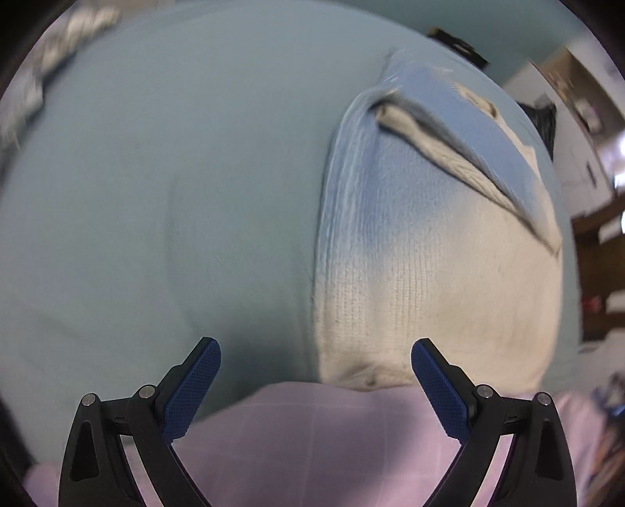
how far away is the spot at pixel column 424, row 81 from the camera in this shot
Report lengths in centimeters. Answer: 27.1
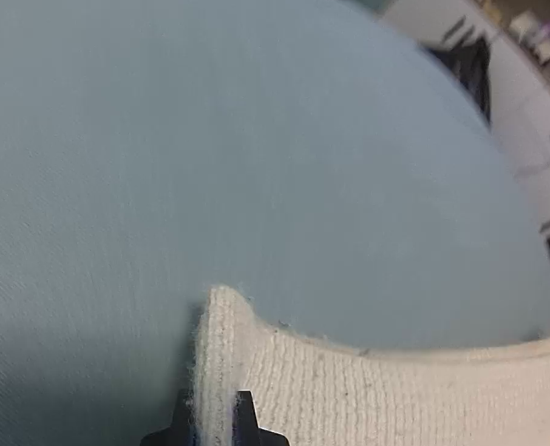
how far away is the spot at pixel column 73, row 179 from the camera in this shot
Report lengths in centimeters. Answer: 13.6
